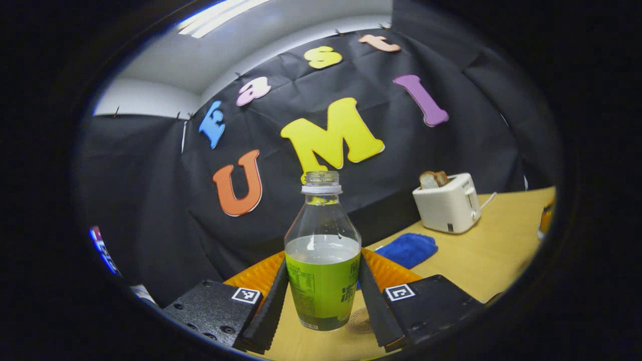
**Question:** Let me know the depth of point 301,155.
**Answer:** Looks like 56.6 centimetres.

**Question:** Depth of point 226,142 from the viewer?
**Answer:** It's 66.7 centimetres away.

**Question:** Estimate the true distance between point 301,155 and point 333,70.
**Answer:** Around 51.8 centimetres.

**Question:** From point 236,134, how far is point 300,129?
**Answer:** Close to 33.5 centimetres.

**Question:** I want to know how far point 236,277 is from point 191,238.
**Answer:** Approximately 80.4 centimetres.

